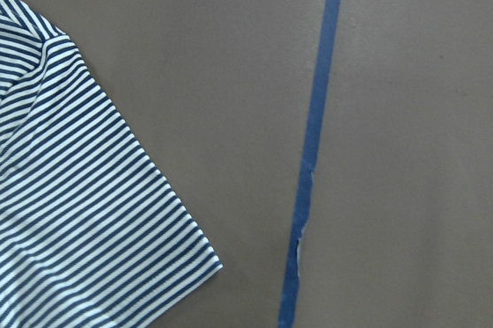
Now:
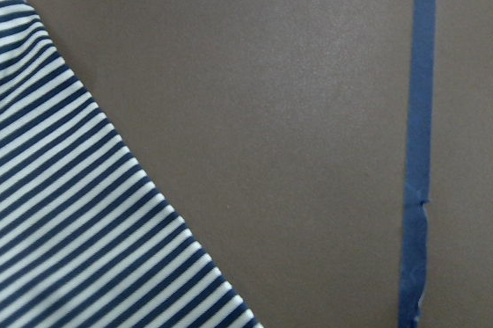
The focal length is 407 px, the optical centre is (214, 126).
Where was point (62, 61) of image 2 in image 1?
[93, 80]
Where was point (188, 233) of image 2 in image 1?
[168, 186]
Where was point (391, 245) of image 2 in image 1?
[289, 196]
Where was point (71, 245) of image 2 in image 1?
[101, 191]
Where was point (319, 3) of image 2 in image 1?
[257, 40]
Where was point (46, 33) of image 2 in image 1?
[82, 62]
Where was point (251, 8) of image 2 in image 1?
[213, 44]
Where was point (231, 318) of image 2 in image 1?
[192, 234]
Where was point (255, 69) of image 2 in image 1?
[214, 85]
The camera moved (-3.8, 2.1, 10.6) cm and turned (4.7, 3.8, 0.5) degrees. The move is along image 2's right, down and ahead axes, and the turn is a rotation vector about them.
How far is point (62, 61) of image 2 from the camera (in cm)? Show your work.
In image 1: (93, 80)
Lens distortion: small
Corrected for the turn = (93, 80) rotated by (-4.7, -3.8, -0.5) degrees = (64, 114)
Parallax in y = 114 − 61 = 53 px
Pixels from centre = 114 − 126 = -12 px
Depth = (focal length × move down − pixels from centre × move ahead) / parallax = (407 × 2.1 − (-12) × 10.6) / 53 = (854.7 − (-127.2)) / 53 = 981.9 / 53 = 18.5 cm
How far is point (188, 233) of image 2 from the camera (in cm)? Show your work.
In image 1: (168, 186)
Lens distortion: small
Corrected for the turn = (168, 186) rotated by (-4.7, -3.8, -0.5) degrees = (140, 222)
Parallax in x = 140 − 188 = -48 px
Pixels from centre = 140 − 214 = -74 px
Depth = (focal length × move right − pixels from centre × move ahead) / parallax = (407 × (-3.8) − (-74) × 10.6) / (-48) = (-1546.6 − (-784.4)) / (-48) = -762.2 / (-48) = 15.9 cm
